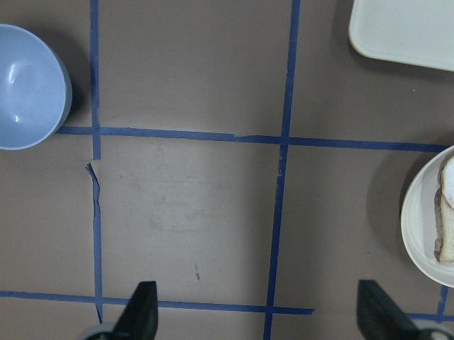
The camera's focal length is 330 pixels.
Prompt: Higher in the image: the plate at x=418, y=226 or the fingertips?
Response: The plate at x=418, y=226 is higher in the image.

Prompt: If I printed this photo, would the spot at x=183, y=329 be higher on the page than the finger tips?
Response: No.

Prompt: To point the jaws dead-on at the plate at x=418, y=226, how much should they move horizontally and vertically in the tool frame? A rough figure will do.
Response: Move 24cm right and 5cm down.

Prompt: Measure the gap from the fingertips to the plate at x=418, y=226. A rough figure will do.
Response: I estimate 37cm.

